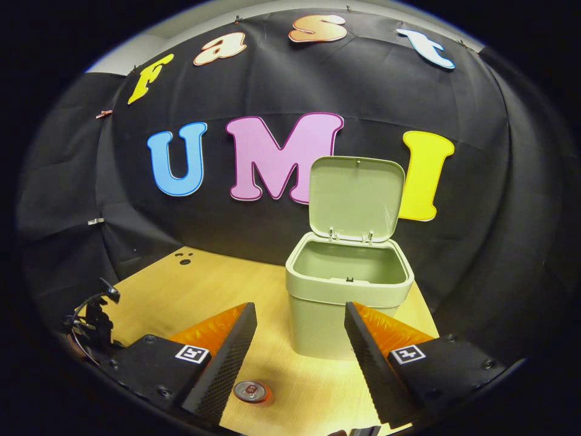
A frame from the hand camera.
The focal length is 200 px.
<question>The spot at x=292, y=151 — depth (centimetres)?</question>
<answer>51.9</answer>
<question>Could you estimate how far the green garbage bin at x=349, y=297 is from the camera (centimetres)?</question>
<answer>23.1</answer>
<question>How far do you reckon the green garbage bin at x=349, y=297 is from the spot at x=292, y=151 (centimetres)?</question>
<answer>44.3</answer>
